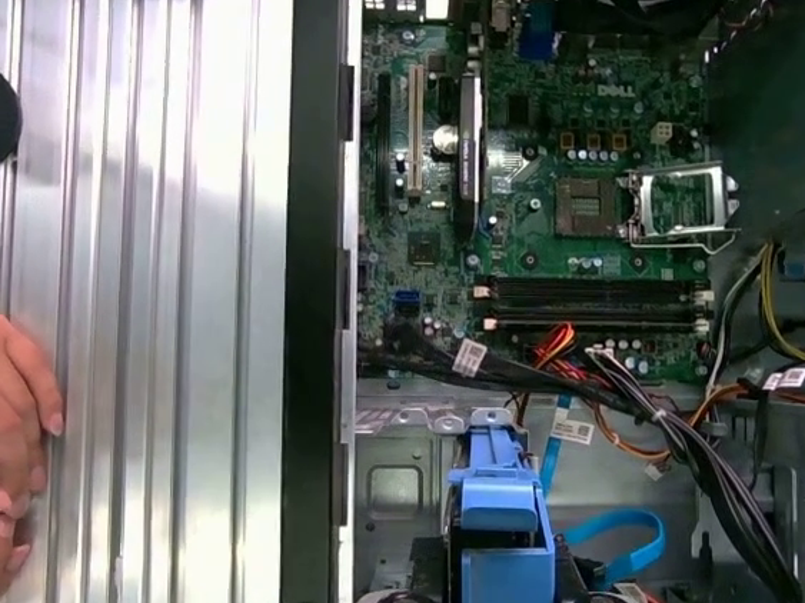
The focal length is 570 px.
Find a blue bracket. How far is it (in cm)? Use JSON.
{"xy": [506, 583], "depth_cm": 12.3}
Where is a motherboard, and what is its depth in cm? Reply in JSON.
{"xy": [506, 152], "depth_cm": 38.6}
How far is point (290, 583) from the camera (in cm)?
21.1
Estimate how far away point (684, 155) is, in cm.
39.1
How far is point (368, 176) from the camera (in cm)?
37.9
